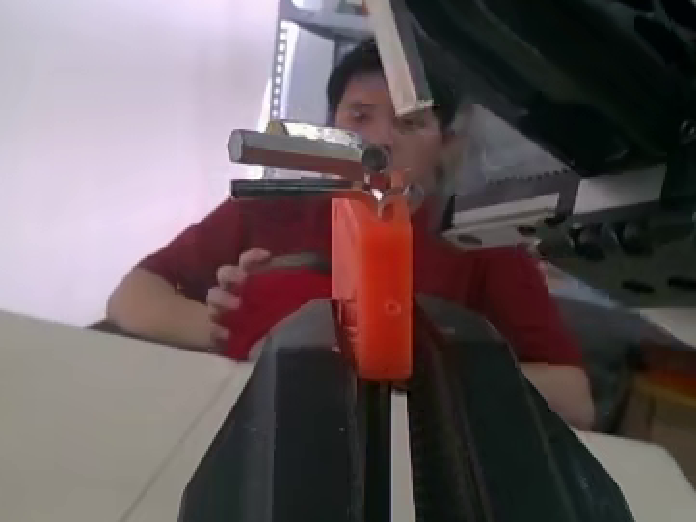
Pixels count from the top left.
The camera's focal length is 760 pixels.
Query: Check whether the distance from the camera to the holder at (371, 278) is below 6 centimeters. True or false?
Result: False
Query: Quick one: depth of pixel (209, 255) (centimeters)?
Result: 106.9 centimeters
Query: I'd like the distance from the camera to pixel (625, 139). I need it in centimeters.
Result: 12.4 centimeters
